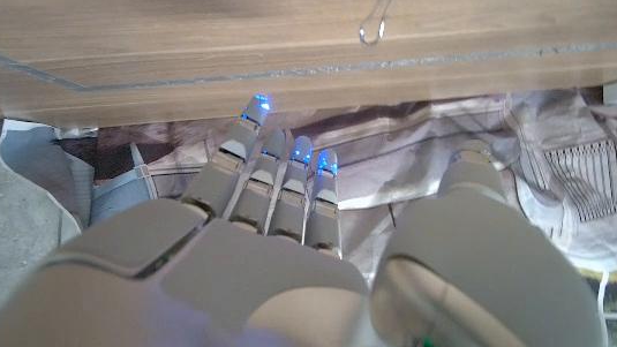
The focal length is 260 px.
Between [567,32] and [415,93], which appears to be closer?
[567,32]

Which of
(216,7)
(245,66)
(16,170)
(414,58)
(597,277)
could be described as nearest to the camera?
(216,7)

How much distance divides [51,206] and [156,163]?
0.709 ft

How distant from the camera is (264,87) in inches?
16.16

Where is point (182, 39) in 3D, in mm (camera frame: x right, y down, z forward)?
(-120, -118, 247)

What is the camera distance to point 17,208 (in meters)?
0.48

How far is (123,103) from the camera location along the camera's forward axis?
1.403ft

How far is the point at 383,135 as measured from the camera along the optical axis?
23.86 inches

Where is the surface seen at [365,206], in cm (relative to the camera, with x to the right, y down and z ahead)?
(13.9, 7.6, 62.9)

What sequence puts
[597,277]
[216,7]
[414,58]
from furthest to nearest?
[597,277] > [414,58] > [216,7]

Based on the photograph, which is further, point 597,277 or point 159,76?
point 597,277

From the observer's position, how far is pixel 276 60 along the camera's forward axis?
1.038 ft

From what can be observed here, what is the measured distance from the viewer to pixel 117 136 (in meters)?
0.59

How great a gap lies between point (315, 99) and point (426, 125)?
0.30 metres

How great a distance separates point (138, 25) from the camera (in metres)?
0.22

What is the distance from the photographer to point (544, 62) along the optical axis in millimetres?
424

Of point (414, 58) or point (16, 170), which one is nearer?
point (414, 58)

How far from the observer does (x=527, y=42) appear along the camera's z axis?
0.33 m

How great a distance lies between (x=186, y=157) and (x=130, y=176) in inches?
4.88

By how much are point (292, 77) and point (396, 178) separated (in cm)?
37.3

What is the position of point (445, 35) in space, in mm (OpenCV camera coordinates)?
(155, -145, 291)

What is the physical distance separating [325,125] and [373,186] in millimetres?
179

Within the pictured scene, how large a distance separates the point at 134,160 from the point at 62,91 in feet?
0.83
